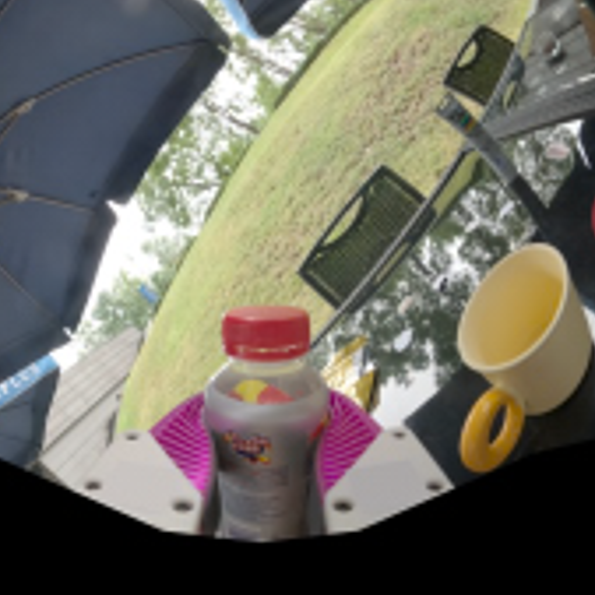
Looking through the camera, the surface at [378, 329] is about 0.52 meters away.
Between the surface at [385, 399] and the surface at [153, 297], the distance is 6.26 meters.
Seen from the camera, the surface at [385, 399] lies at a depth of 0.35 meters.
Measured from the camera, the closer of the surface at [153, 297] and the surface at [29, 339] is the surface at [29, 339].
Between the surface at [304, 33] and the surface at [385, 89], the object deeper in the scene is the surface at [304, 33].
